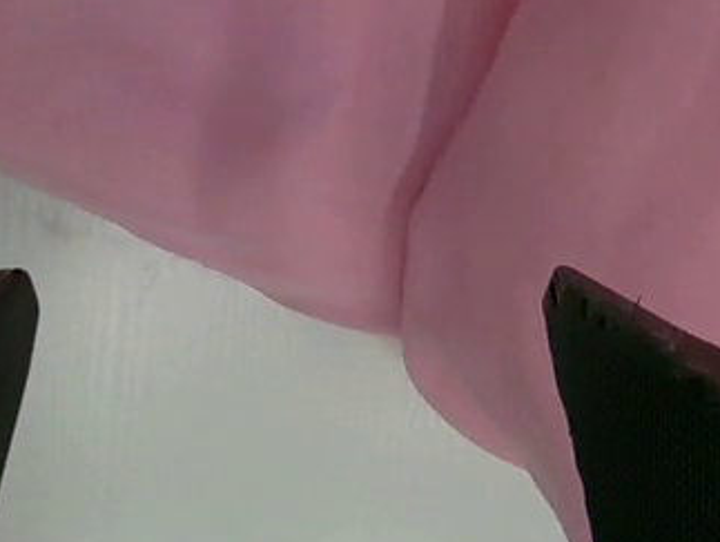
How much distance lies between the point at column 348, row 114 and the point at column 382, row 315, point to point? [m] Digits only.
0.076
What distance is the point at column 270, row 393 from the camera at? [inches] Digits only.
13.0
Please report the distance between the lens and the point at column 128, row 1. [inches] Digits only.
10.7
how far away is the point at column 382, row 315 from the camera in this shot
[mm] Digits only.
325
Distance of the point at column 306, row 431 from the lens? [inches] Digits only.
13.4
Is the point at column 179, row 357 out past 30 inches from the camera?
nope
